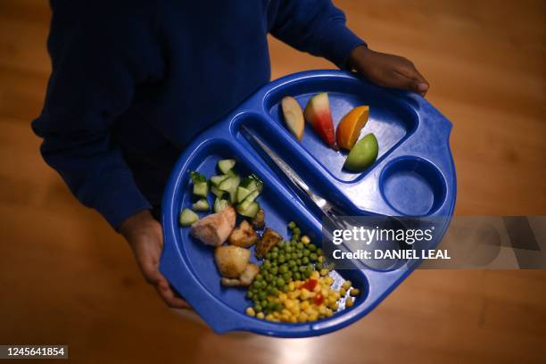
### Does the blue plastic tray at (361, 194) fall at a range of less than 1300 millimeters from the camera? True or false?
True

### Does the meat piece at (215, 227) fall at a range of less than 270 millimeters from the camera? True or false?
False

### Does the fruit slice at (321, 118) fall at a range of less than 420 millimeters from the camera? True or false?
False

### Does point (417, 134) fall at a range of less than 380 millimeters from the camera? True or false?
False

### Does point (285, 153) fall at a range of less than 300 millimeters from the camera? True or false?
False

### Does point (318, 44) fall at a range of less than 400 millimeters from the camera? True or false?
False

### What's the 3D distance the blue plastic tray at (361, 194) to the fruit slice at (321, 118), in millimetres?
About 98 millimeters

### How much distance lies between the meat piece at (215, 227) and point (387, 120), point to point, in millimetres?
About 251 millimeters

